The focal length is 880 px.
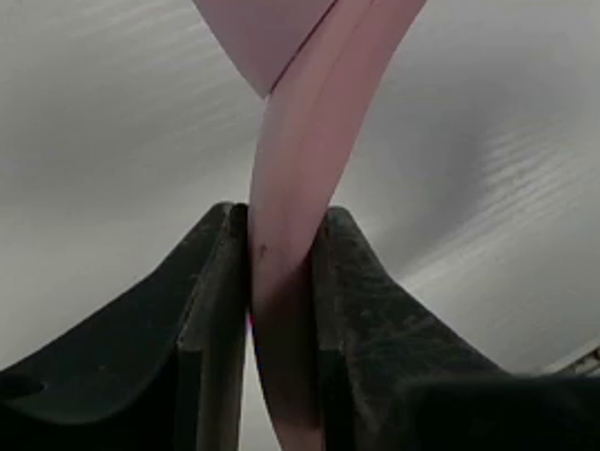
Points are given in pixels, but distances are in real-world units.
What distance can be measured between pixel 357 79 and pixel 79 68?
0.135m

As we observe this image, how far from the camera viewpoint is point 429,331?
0.303ft

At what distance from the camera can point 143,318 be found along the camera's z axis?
0.318ft

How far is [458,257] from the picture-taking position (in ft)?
0.907

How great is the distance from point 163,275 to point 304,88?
31mm

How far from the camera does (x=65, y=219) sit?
0.239m

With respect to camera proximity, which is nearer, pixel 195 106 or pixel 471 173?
pixel 195 106

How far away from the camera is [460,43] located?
26.2cm

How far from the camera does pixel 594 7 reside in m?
0.273

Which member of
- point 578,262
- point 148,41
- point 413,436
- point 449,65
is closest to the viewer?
point 413,436

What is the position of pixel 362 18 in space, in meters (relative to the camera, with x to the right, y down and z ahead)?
(0.008, -0.027, 0.112)

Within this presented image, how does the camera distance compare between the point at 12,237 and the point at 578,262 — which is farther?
the point at 578,262

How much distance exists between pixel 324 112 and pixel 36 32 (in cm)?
13.5

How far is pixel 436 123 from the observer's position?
26.5cm

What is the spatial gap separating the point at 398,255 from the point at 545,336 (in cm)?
6.1

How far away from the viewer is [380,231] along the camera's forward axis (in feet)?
0.876

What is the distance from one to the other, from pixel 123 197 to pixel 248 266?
0.119 meters

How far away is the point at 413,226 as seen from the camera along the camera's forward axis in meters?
0.270

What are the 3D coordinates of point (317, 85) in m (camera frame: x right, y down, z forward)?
(0.002, -0.019, 0.117)

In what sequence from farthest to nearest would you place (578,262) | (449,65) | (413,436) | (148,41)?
1. (578,262)
2. (449,65)
3. (148,41)
4. (413,436)

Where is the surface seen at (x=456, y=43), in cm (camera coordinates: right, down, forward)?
(4.8, -5.6, 26.2)

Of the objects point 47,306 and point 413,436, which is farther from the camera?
point 47,306

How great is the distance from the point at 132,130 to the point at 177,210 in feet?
0.085
